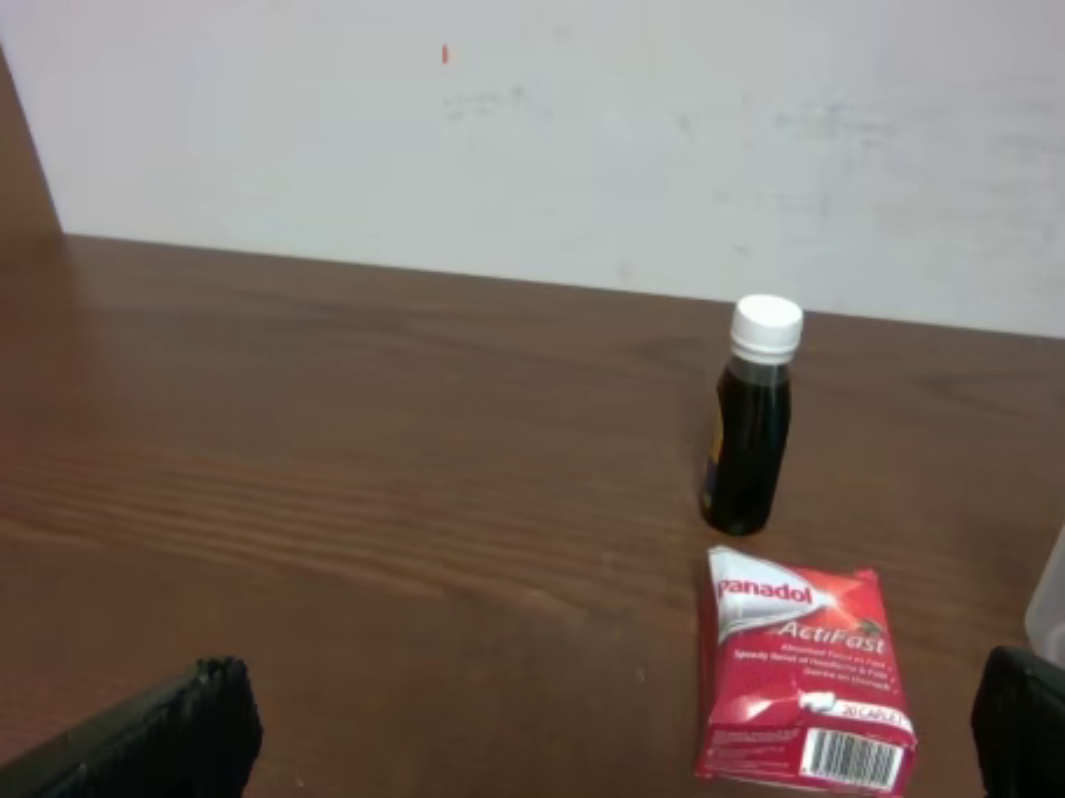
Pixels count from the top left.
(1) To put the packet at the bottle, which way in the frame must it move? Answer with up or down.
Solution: Up.
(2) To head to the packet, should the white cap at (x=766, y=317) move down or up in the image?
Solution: Down.
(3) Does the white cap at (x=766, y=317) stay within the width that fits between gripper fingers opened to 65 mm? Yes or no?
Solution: Yes.
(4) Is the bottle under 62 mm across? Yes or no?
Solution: Yes.
